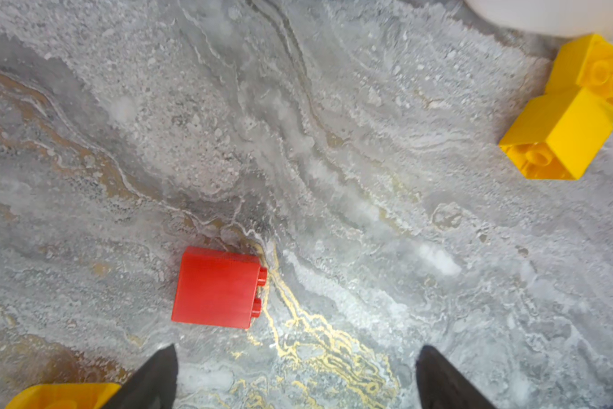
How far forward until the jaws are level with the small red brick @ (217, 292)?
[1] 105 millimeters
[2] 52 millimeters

2

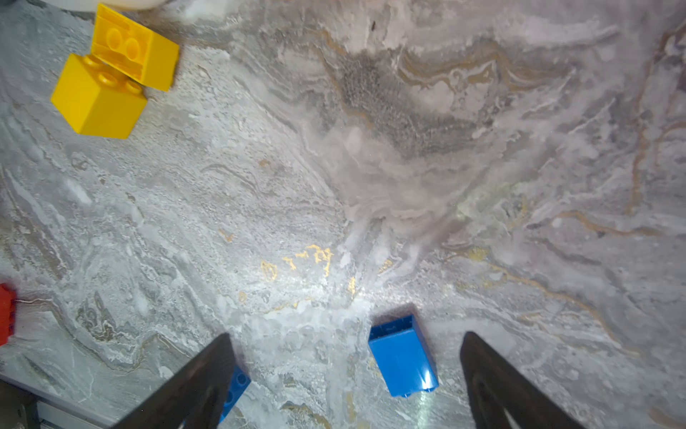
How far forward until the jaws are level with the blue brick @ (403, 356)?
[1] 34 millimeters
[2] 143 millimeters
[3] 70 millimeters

1

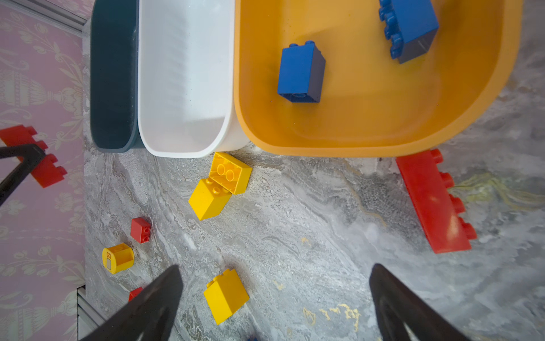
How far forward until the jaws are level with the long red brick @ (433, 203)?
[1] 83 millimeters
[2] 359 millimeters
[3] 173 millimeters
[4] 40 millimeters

4

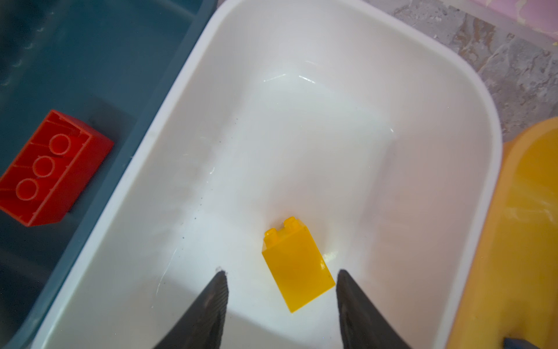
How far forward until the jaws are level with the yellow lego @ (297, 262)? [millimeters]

21 millimeters

